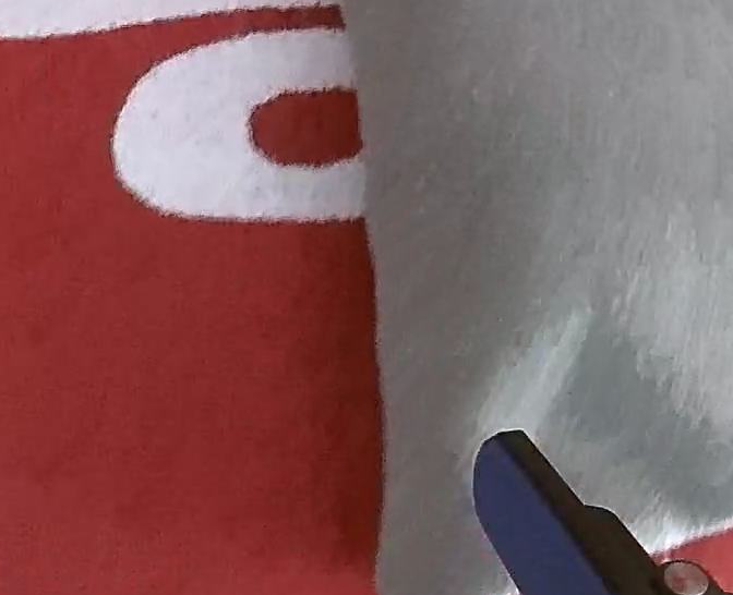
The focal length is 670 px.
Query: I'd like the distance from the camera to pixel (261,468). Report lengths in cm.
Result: 18.4 centimeters
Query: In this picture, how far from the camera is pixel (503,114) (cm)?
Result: 16.6 centimeters
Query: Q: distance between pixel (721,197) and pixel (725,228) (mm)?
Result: 9 millimeters
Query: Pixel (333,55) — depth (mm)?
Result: 200 millimeters
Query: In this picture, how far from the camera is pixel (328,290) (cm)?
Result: 19.2 centimeters
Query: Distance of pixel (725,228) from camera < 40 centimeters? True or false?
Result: true
